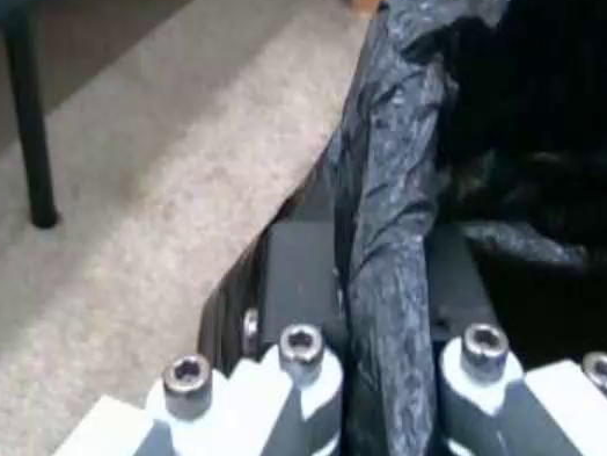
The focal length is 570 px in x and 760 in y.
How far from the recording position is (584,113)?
0.610 ft

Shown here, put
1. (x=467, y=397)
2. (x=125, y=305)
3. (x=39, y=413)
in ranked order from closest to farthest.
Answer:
(x=467, y=397) → (x=39, y=413) → (x=125, y=305)

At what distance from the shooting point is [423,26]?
119 mm

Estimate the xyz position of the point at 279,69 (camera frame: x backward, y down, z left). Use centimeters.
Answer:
(-84.6, -17.9, 3.5)

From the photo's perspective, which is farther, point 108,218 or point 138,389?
point 108,218

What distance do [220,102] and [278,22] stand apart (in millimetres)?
223

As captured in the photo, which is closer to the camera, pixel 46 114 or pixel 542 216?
pixel 542 216

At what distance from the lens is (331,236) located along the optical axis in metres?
0.12

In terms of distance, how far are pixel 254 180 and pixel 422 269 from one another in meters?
0.59

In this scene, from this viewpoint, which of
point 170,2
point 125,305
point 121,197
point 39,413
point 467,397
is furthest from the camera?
point 170,2

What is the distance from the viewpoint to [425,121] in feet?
0.37

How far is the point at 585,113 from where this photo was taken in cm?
18.6

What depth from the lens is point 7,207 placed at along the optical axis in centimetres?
59.2

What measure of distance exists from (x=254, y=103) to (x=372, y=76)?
0.68m

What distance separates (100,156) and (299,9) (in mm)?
450

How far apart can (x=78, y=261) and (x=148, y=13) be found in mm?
424

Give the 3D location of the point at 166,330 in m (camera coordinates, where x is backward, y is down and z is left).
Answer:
(-0.534, 0.072, 0.129)

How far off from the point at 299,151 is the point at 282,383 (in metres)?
0.65

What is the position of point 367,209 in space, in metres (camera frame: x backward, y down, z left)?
(-0.108, -0.003, -0.012)

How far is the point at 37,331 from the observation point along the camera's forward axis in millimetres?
509

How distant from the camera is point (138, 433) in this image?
0.264 ft

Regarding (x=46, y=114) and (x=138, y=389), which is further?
(x=46, y=114)

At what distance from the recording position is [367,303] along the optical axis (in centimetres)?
10.0
